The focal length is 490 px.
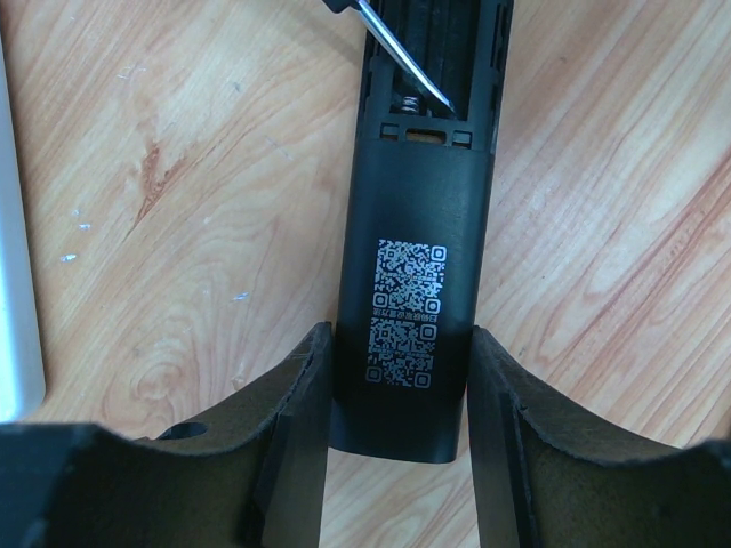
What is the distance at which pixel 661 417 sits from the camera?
0.485 ft

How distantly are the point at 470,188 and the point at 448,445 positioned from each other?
73mm

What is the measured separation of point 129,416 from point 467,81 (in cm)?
14.4

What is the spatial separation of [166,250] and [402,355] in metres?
0.080

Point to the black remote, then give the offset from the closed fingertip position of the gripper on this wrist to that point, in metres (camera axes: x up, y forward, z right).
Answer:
[414,228], offset (0.031, -0.018, 0.002)

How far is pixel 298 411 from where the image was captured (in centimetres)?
9.0

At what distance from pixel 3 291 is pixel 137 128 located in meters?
0.059

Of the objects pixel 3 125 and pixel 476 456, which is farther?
pixel 3 125

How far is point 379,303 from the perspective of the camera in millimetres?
134

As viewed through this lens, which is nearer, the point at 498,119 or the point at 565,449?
the point at 565,449

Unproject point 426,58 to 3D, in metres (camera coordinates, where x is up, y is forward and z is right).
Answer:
(0.057, 0.129, 0.016)

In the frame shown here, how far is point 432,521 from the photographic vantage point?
0.517 feet

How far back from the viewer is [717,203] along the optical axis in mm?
141

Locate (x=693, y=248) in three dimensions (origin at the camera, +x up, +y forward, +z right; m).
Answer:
(0.008, 0.143, 0.101)

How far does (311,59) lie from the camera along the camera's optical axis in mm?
148

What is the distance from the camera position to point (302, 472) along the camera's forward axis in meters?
0.095

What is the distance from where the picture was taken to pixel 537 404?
0.289 feet

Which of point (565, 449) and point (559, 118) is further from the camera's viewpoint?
point (559, 118)
